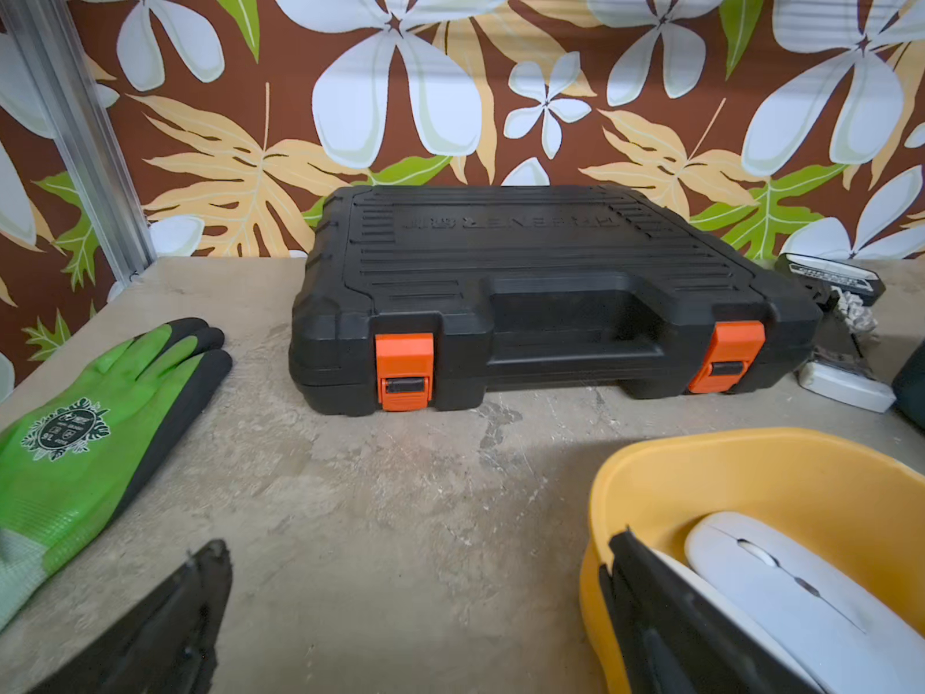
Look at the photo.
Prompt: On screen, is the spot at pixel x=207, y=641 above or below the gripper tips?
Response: Below.

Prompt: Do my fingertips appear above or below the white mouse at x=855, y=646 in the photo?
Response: Above.

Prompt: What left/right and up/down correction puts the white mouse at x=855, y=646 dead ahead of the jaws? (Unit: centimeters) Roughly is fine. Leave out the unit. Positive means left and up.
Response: -17, -8

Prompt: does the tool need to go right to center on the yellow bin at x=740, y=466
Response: Yes.

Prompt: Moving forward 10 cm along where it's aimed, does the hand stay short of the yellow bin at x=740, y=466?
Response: No.

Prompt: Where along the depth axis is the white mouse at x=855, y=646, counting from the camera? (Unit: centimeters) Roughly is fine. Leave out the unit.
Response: 15

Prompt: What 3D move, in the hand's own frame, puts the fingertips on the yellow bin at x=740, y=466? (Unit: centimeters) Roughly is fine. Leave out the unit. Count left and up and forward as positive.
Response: -16, -5, 8

